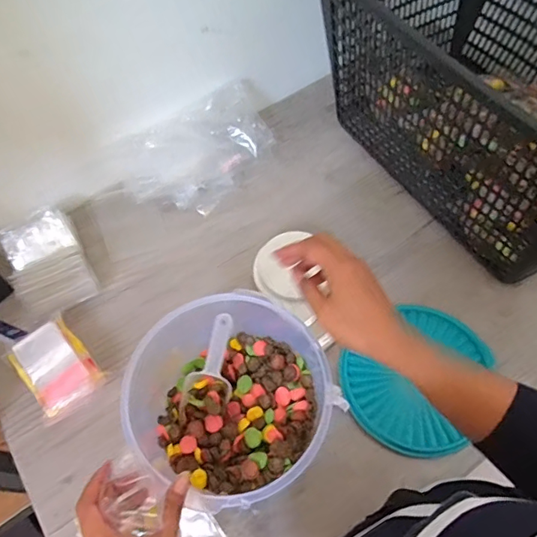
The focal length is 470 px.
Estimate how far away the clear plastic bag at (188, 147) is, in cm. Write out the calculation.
Opposite edges: (130, 194), (264, 121)
Actual size ≈ 25.7 cm
Size in the image = √((264 − 130)² + (194 − 121)²) = 153 px
Distance from the camera = focal length × actual size / size in the image = 470 × 25.7 / 153 = 78.9 cm
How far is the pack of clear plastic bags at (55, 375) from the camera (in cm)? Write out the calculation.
Opposite edges: (28, 334), (75, 407)
Actual size ≈ 12.0 cm
Size in the image = √((75 − 28)² + (407 − 334)²) = 87 px
Distance from the camera = focal length × actual size / size in the image = 470 × 12.0 / 87 = 64.8 cm
